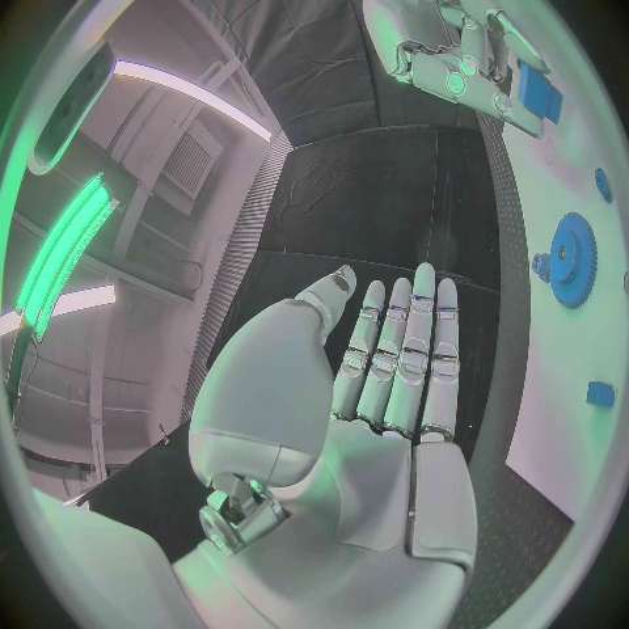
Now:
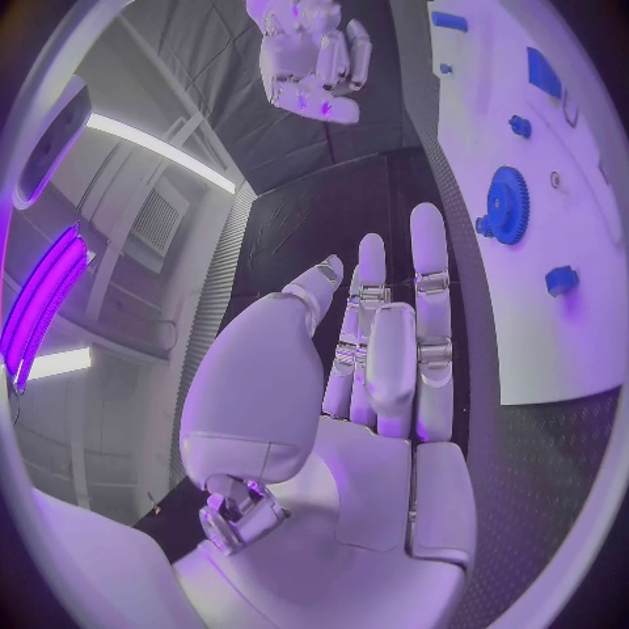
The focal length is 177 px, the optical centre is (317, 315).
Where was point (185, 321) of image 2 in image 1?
[211, 265]
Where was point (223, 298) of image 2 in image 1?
[250, 247]
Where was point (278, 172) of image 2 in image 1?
[318, 126]
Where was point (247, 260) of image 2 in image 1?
[277, 213]
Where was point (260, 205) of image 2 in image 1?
[295, 157]
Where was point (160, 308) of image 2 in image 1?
[188, 249]
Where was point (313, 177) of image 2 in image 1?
[355, 137]
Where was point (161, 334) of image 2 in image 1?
[188, 275]
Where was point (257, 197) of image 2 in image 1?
[293, 149]
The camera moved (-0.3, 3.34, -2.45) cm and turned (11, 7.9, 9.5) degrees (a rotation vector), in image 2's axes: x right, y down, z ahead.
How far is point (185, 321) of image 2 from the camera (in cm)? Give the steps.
In image 1: (211, 265)
Lens distortion: too large to triangulate
Depth ~ 142.5 cm
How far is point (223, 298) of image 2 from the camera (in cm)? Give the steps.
In image 1: (250, 247)
Lens distortion: too large to triangulate
Depth ~ 119.5 cm
